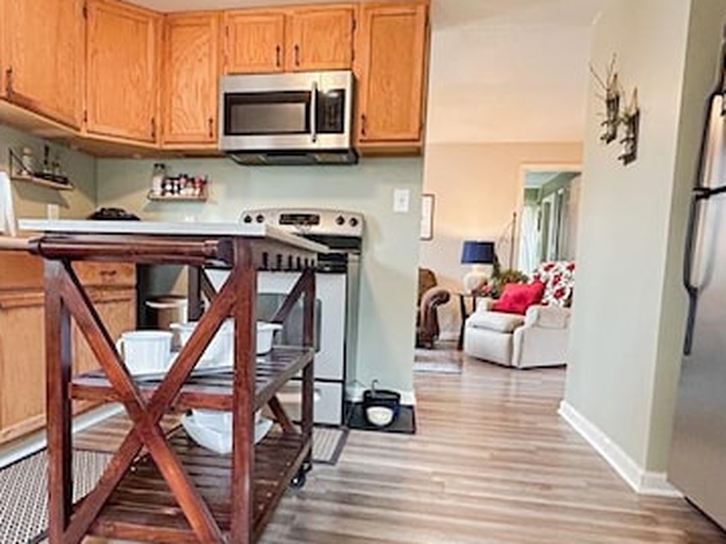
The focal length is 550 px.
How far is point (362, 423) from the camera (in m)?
3.00
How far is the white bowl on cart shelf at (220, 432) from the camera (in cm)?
182.2
